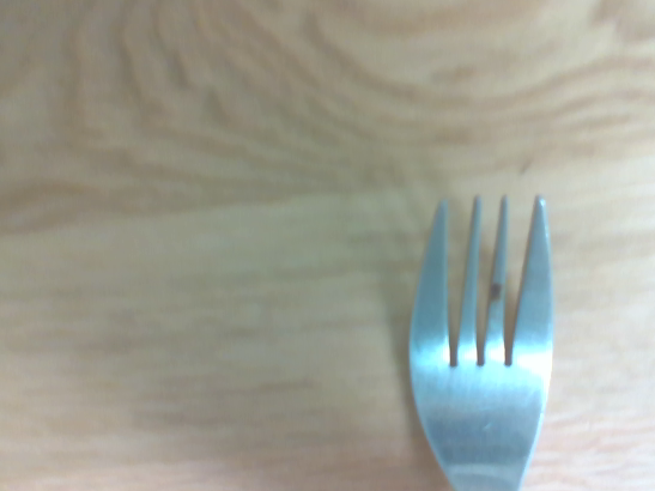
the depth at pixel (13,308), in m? 0.157 m
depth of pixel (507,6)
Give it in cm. 15.4 cm
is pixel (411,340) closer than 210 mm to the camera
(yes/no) Yes
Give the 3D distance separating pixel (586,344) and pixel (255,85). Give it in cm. 8.9 cm
